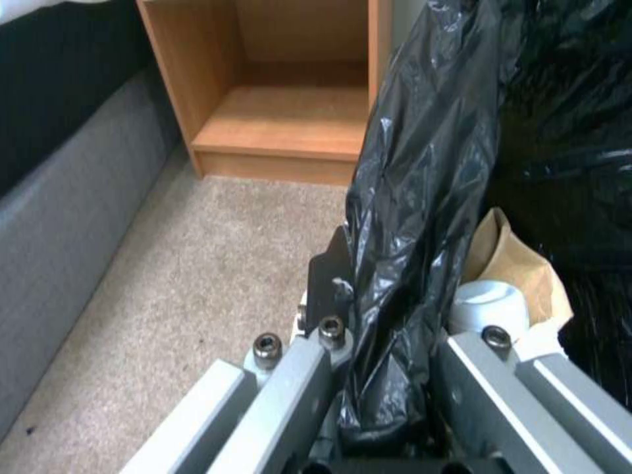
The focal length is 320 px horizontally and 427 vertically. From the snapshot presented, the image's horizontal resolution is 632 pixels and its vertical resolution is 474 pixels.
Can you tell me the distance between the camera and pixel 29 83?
1.346 ft

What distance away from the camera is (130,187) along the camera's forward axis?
633 millimetres

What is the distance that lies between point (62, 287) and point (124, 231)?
0.497 feet

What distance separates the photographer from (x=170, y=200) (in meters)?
0.677

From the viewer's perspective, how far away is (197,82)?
0.662m

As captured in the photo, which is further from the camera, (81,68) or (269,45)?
(269,45)

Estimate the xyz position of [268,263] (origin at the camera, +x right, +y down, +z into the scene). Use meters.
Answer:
(-0.079, 0.029, 0.554)

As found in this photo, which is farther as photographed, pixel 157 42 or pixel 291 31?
pixel 291 31

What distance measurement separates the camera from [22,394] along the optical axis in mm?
446

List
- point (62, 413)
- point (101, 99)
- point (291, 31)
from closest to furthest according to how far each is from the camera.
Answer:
point (62, 413), point (101, 99), point (291, 31)

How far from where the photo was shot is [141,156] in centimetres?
66.0

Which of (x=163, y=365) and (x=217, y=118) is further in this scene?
(x=217, y=118)

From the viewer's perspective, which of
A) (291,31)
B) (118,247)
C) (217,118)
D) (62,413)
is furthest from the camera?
(291,31)

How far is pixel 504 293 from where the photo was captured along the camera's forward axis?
8.29 inches

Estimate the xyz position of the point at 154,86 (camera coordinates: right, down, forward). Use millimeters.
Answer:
(-342, -248, 678)

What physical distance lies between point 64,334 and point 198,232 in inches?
9.48

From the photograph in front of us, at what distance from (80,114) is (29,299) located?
0.711ft

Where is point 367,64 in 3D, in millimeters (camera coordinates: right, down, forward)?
(128, -324, 779)

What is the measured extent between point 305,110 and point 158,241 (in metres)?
0.361

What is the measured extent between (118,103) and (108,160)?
0.083 metres

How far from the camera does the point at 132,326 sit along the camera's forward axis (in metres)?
0.509

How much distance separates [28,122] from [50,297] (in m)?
0.189

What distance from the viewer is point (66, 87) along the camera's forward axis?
0.464 m
